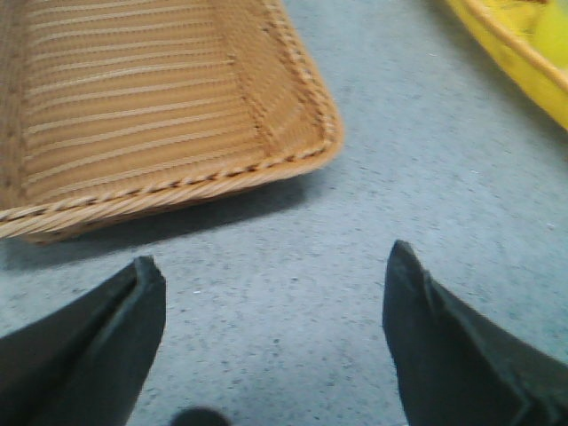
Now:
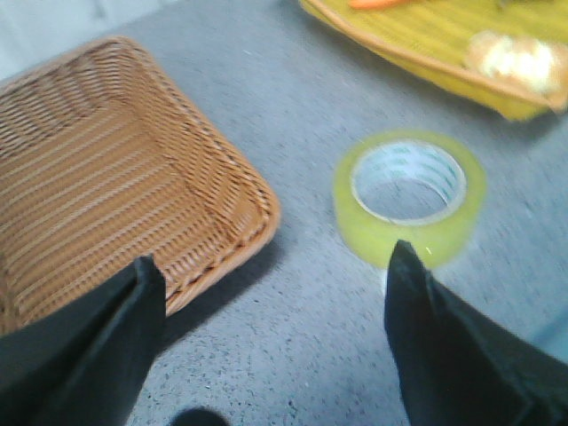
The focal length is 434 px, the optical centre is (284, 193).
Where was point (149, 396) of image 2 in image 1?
hidden
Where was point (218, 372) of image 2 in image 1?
[212, 282]
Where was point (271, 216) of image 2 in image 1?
[333, 143]
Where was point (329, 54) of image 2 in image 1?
[427, 22]
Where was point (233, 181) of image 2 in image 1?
[299, 97]
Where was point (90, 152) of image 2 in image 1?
[151, 20]
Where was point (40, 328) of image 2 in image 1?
on the gripper
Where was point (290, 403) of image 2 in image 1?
[276, 341]
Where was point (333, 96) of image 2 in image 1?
[418, 63]
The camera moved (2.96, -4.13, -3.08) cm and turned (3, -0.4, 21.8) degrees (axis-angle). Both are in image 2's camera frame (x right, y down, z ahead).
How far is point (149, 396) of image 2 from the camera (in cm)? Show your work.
In image 1: hidden, so can't triangulate
Depth by eye ≈ 30.7 cm
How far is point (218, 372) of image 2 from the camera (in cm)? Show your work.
In image 1: (212, 282)
Lens distortion: small
Corrected for the turn = (212, 282) rotated by (-3, 0.4, -21.8) degrees = (257, 326)
Shift in y = 326 - 372 = -46 px
Pixels from centre = 326 - 193 = 133 px
Depth = (focal length × move down - pixels from centre × move ahead) / shift = (434 × (-4.13) - 133 × (-3.08)) / (-46) = (-1792.42 - (-409.64)) / (-46) = -1382.78 / (-46) = 30.1 cm
